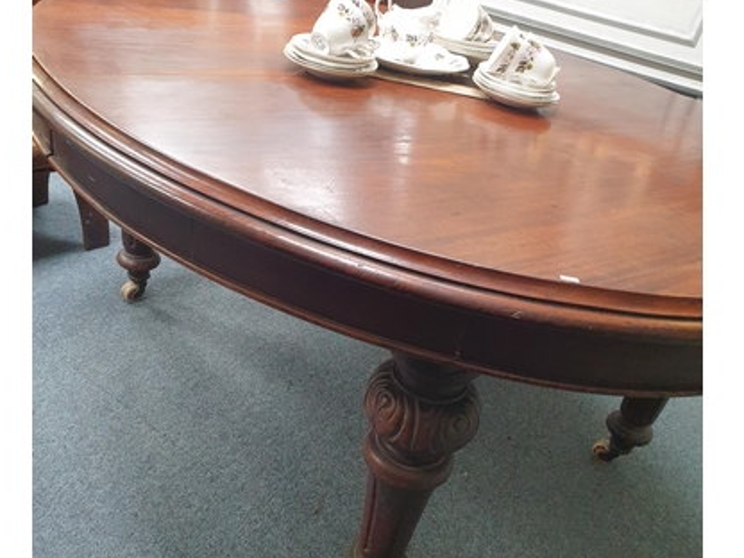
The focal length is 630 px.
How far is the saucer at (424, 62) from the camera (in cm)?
96.7
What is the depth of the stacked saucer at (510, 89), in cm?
90.4
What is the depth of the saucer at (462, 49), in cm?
105.8
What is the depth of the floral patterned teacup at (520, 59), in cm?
90.0
